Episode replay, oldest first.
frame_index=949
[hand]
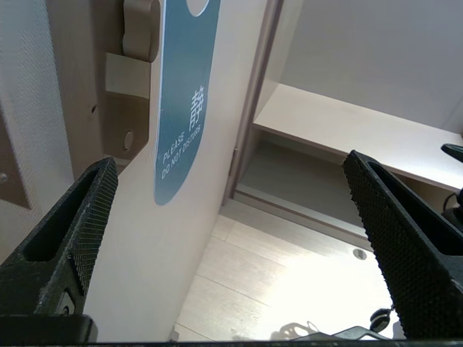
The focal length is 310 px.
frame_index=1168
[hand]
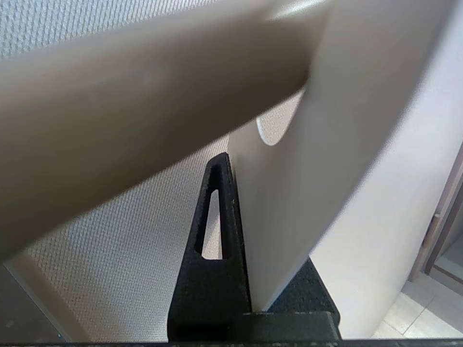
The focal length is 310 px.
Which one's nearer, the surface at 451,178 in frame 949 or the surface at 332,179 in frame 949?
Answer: surface at 451,178 in frame 949
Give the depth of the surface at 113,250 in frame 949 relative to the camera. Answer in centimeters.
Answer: 36.2
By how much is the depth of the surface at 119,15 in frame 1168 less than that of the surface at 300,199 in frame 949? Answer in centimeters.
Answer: 132.3
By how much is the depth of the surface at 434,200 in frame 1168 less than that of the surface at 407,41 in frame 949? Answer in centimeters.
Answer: 49.9
